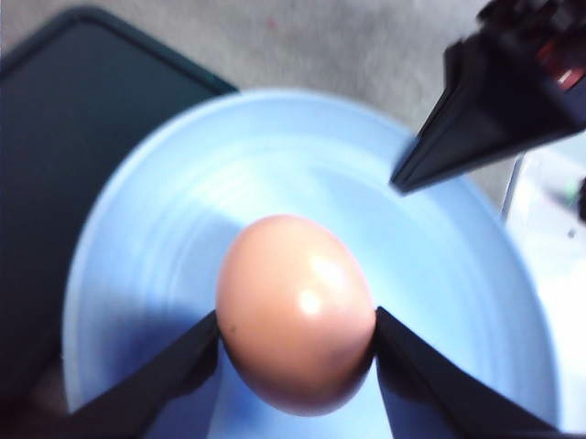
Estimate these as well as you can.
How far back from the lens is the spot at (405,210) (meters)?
It's about 0.235 meters away.
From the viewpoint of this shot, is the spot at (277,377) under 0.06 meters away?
no
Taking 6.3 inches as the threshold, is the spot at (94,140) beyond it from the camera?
yes
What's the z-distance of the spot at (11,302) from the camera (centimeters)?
23.4 centimeters from the camera.
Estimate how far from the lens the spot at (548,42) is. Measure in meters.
0.177 meters, roughly.
